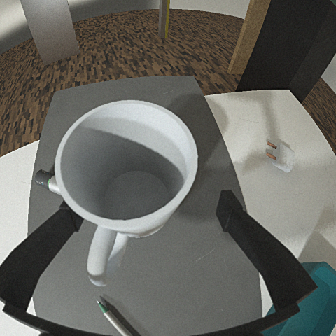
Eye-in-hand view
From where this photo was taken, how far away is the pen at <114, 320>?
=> The pen at <114, 320> sits about 10.2 cm away.
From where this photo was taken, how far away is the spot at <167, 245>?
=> The spot at <167, 245> sits about 14.7 cm away.
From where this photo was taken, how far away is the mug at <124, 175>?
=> The mug at <124, 175> sits about 16.8 cm away.
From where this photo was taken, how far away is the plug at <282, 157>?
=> The plug at <282, 157> sits about 18.1 cm away.
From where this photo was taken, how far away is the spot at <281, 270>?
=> The spot at <281, 270> sits about 6.5 cm away.
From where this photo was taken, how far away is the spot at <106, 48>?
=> The spot at <106, 48> sits about 163.0 cm away.
